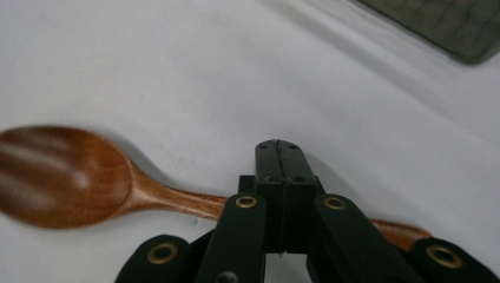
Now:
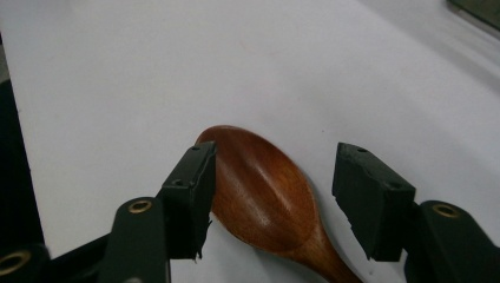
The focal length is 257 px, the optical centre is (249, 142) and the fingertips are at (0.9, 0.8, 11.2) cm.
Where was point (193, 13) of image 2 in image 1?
out of view
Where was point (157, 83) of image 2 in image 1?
out of view
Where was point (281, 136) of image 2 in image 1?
[98, 110]
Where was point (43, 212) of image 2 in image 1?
out of view
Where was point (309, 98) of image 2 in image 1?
[125, 64]
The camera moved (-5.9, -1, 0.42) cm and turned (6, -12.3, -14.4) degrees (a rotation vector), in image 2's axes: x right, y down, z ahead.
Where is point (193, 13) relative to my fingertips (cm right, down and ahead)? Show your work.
Match in image 1: out of view, so can't triangulate
Depth by eye ≈ 18.6 cm
Right of the camera = (x − centre x) × depth / focal length = (193 − 249) × 18.6 / 257 = -4.1 cm
Down from the camera = (y − centre y) × depth / focal length = (13 − 142) × 18.6 / 257 = -9.3 cm
Offset = (right, down, depth) − fingertips = (-4.1, -9.3, 18.6) − (0.9, 0.8, 11.2) = (-5.0, -10.1, 7.4) cm
Would the fingertips close on that exact spot? no
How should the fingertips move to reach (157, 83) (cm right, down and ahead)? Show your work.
Match in image 1: out of view, so can't triangulate
Depth by eye ≈ 16.2 cm
Right of the camera = (x − centre x) × depth / focal length = (157 − 249) × 16.2 / 257 = -5.8 cm
Down from the camera = (y − centre y) × depth / focal length = (83 − 142) × 16.2 / 257 = -3.7 cm
Offset = (right, down, depth) − fingertips = (-5.8, -3.7, 16.2) − (0.9, 0.8, 11.2) = (-6.7, -4.5, 5.0) cm
Would the fingertips close on that exact spot? no
